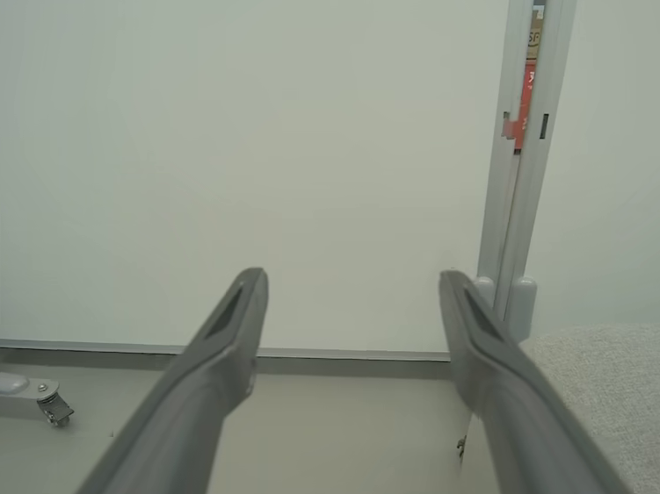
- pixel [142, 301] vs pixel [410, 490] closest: pixel [410, 490]
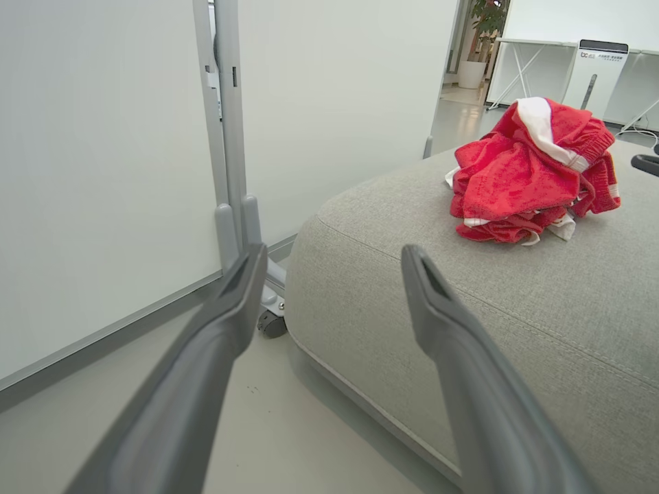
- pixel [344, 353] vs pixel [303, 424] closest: pixel [344, 353]
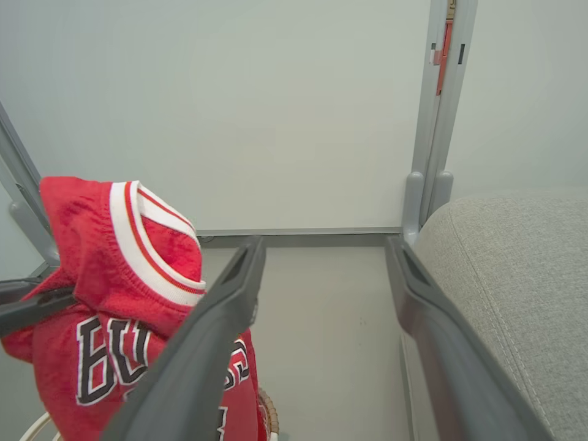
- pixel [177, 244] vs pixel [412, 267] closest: pixel [412, 267]
